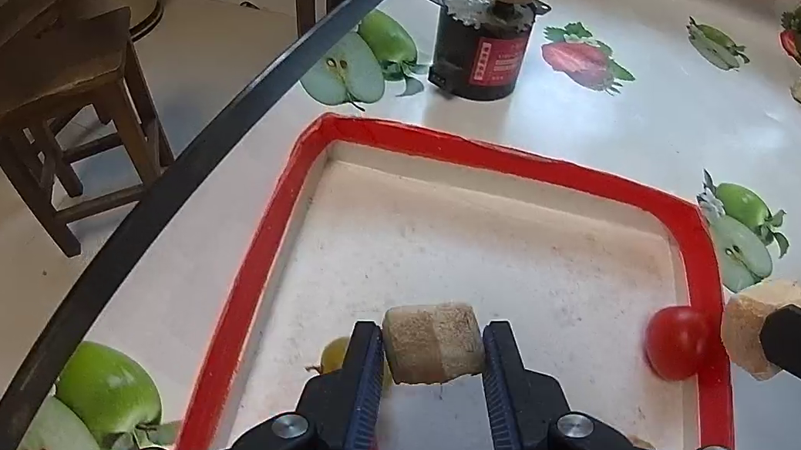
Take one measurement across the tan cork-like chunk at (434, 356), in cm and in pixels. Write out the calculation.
True size ~ 2.0 cm
Opposite edges: (430, 304), (437, 385)
Size in the image = sqrt((437 - 430)**2 + (385 - 304)**2) = 81 px
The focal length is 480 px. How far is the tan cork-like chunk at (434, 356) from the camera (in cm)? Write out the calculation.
Depth = focal length * true size / size in the image = 480 * 2.0 / 81 = 11.9 cm
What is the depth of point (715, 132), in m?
0.313
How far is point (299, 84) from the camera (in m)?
0.249
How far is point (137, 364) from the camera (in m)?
0.159
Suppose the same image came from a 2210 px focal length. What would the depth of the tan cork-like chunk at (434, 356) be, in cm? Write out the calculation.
Depth = focal length * true size / size in the image = 2210 * 2.0 / 81 = 54.6 cm
